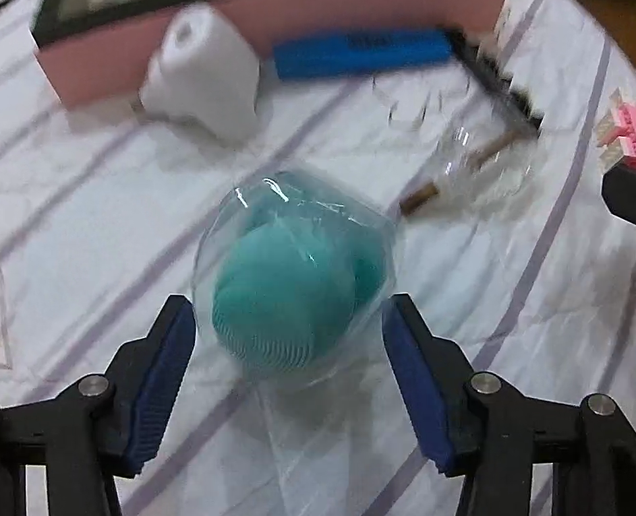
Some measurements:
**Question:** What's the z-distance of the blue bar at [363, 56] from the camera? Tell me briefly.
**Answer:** The depth of the blue bar at [363, 56] is 8.0 inches.

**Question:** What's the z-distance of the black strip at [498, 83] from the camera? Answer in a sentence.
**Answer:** The distance between the camera and the black strip at [498, 83] comes out to 7.9 inches.

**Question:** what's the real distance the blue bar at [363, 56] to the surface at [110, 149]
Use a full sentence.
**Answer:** The actual distance between the blue bar at [363, 56] and the surface at [110, 149] is close to 5.6 inches.

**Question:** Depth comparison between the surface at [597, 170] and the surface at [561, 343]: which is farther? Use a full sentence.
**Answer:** Of the surface at [597, 170] and the surface at [561, 343], the more distant from the viewpoint is the surface at [597, 170].

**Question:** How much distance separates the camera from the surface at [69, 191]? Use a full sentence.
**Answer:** The camera is separated from the surface at [69, 191] by 6.8 inches.

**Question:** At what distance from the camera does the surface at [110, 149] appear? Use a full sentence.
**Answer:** In camera coordinates, the surface at [110, 149] has a depth of 7.3 inches.

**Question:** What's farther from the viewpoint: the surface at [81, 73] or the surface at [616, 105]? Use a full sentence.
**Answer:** Seen from the camera, of the surface at [81, 73] and the surface at [616, 105] the further one is the surface at [81, 73].

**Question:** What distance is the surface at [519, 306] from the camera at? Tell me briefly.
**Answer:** The depth at the surface at [519, 306] is 6.4 inches.

